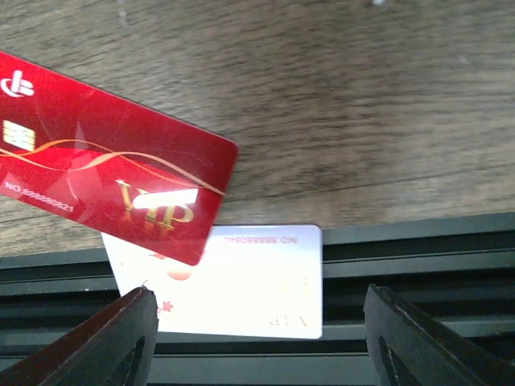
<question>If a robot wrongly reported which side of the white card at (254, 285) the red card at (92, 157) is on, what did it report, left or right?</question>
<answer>right</answer>
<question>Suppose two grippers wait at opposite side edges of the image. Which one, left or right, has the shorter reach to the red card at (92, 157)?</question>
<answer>left</answer>
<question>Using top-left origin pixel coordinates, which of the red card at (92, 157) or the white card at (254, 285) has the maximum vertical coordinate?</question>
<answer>the white card</answer>
